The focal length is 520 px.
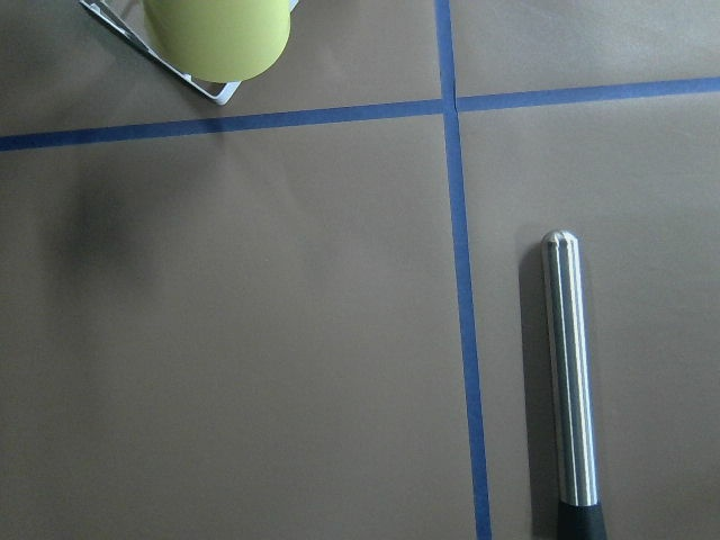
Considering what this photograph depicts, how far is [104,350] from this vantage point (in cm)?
35.1

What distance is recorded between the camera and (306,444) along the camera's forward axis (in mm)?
350

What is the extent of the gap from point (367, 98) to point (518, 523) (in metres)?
0.30

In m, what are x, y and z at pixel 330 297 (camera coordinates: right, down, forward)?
(-0.020, 0.016, 0.350)

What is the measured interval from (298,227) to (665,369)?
262 millimetres

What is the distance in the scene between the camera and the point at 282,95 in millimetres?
351

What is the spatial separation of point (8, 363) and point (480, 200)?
1.104ft

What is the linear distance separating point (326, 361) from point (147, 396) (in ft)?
0.40

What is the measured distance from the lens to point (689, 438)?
0.35m

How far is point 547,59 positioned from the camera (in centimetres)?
34.9

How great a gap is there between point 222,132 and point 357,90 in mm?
95

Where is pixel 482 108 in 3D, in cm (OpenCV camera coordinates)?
(8.1, -11.0, 35.0)

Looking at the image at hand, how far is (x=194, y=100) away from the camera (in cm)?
35.2

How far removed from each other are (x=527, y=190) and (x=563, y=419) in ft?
0.49

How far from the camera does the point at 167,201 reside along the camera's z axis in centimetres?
35.2

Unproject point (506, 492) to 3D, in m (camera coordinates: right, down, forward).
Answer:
(0.097, 0.146, 0.348)

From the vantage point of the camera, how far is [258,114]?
0.35 metres

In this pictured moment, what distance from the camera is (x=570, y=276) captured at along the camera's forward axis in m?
0.33
